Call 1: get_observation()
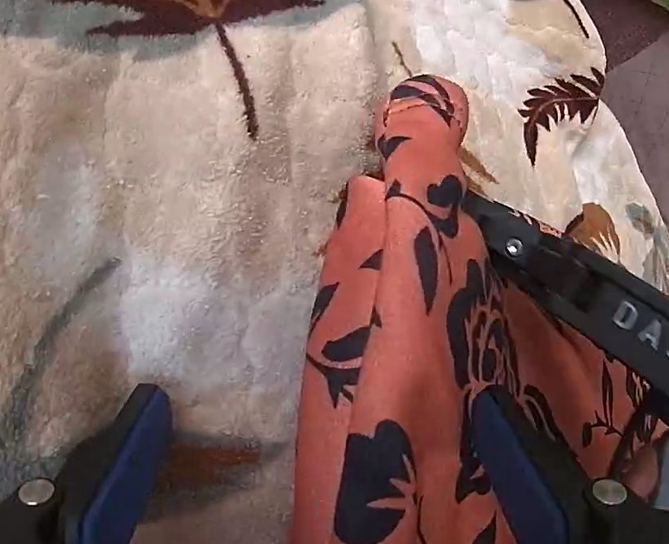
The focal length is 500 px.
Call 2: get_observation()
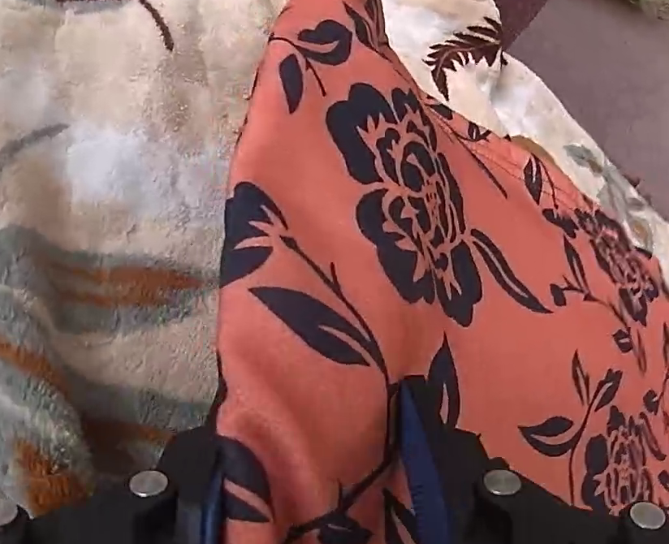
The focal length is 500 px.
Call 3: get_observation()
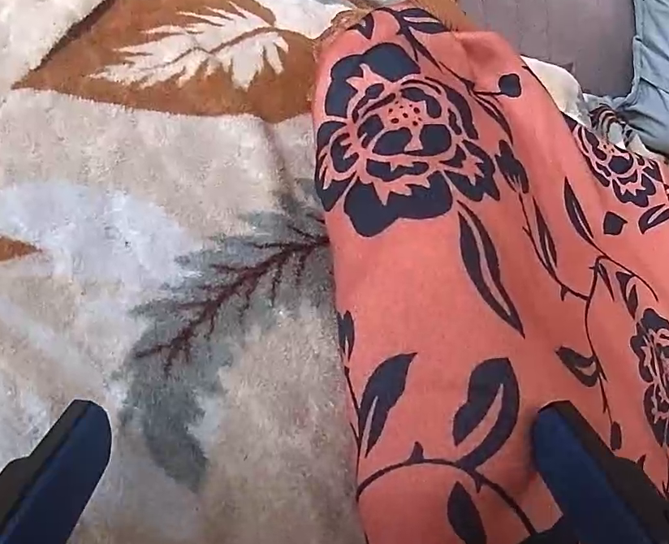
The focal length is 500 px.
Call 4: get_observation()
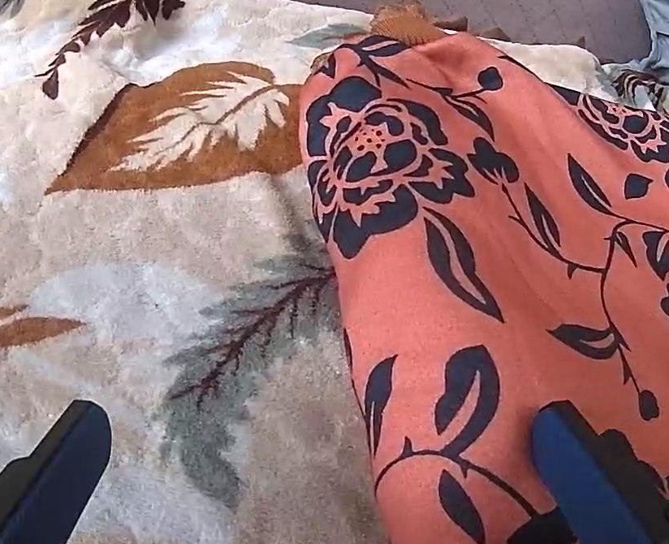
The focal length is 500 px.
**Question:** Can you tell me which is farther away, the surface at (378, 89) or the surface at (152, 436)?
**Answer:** The surface at (378, 89) sits farther back.

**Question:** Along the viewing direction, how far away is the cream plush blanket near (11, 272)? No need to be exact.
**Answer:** About 17 cm.

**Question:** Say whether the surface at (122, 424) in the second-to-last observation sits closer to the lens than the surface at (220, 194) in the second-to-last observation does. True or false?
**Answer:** True.

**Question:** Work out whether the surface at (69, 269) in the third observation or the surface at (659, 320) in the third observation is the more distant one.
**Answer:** The surface at (659, 320) in the third observation lies farther out.

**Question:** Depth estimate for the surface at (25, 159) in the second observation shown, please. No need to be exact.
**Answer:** It's roughly 12 cm from the lens.

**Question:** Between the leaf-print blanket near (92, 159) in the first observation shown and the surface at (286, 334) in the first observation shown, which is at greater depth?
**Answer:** The surface at (286, 334) in the first observation shown is farther.

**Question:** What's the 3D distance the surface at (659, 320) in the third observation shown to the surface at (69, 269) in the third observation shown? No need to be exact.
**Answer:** Around 25 cm, point to point.

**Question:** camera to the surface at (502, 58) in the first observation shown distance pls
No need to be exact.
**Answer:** It's roughly 27 cm from the lens.

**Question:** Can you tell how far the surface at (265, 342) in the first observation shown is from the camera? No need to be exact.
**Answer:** Looks like 14 cm.

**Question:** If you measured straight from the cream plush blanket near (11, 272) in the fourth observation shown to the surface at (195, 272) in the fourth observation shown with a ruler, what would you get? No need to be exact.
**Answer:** Around 8 cm, point to point.

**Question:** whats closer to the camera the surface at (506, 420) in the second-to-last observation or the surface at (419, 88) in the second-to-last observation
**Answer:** The surface at (506, 420) in the second-to-last observation is closer to the camera.

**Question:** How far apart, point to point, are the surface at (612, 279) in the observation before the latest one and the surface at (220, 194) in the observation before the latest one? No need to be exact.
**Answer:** Straight line: 17 cm.

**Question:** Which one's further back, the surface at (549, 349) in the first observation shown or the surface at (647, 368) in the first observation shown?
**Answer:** It's the surface at (549, 349) in the first observation shown.

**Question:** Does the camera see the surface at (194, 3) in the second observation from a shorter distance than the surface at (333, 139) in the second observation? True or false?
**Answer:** False.

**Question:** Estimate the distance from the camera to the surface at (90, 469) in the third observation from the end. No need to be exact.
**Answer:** 10 cm from the camera.

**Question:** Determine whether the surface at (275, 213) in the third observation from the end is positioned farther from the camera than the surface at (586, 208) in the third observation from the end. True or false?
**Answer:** False.

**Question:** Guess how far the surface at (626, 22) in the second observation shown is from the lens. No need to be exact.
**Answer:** The camera is 42 cm from the surface at (626, 22) in the second observation shown.

